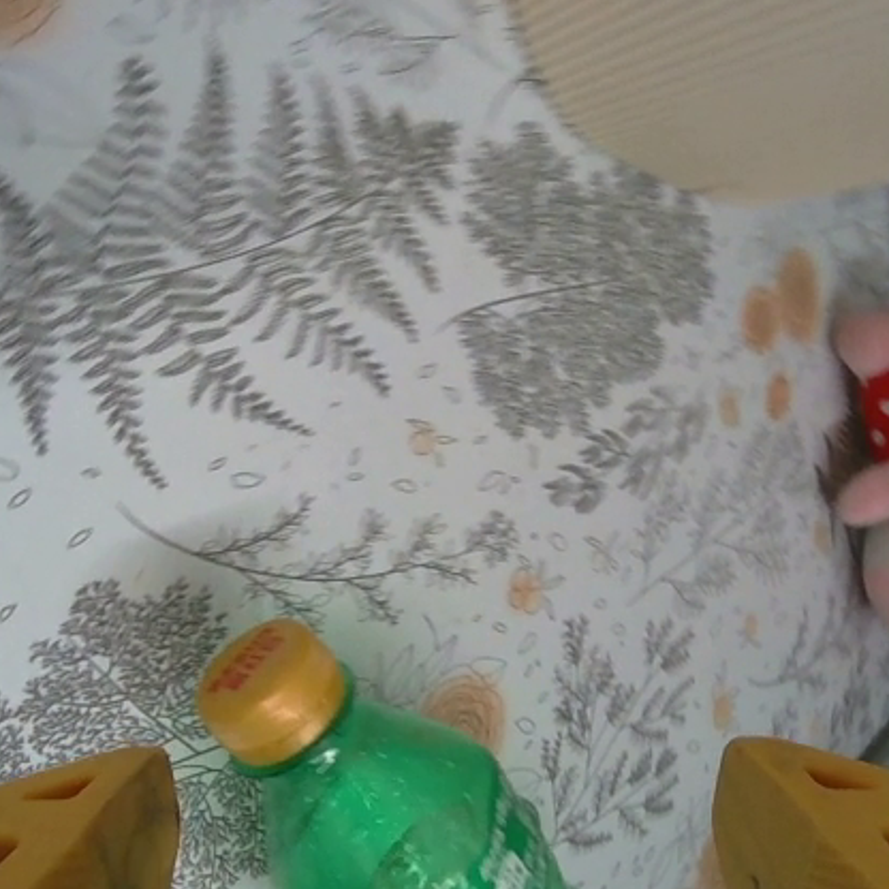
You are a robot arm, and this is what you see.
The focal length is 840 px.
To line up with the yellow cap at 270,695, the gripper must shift left.
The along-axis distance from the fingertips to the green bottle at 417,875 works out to 6 centimetres.
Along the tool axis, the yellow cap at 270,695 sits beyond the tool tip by 7 centimetres.
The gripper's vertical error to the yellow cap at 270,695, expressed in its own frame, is 4 centimetres down.
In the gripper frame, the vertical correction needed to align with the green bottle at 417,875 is 9 centimetres down.
